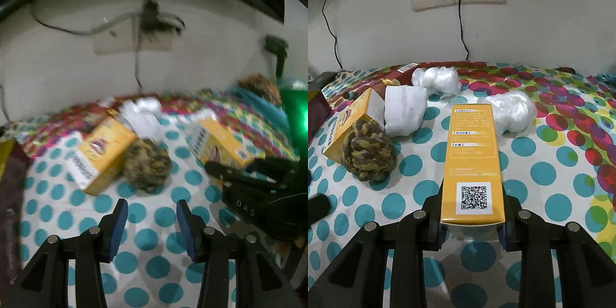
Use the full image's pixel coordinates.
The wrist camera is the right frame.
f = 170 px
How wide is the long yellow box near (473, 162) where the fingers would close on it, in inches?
approx. 1.1 inches

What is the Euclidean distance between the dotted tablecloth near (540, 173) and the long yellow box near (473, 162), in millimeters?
approx. 78 millimeters

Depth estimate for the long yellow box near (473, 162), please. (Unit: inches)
approx. 3.5 inches

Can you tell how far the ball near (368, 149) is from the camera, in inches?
approx. 4.4 inches

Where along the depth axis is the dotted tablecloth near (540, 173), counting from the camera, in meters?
approx. 0.137 meters

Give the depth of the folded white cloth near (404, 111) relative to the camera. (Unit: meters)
approx. 0.156 meters

